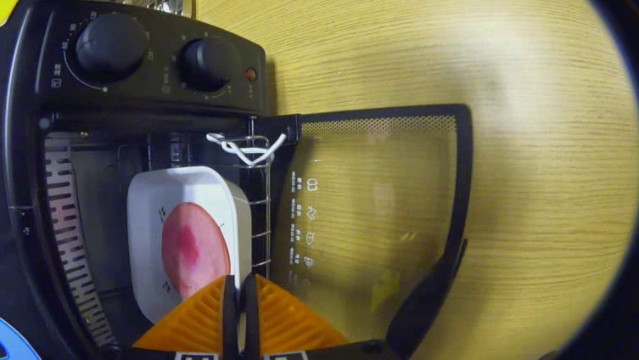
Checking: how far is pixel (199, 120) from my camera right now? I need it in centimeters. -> ~14.2 cm
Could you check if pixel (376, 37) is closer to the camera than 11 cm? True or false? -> False
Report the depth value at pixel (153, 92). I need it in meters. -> ~0.105 m
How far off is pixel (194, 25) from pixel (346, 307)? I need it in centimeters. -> ~24.6 cm
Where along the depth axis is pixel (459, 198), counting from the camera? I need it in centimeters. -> ~15.5 cm
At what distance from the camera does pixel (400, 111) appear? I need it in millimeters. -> ~167 mm
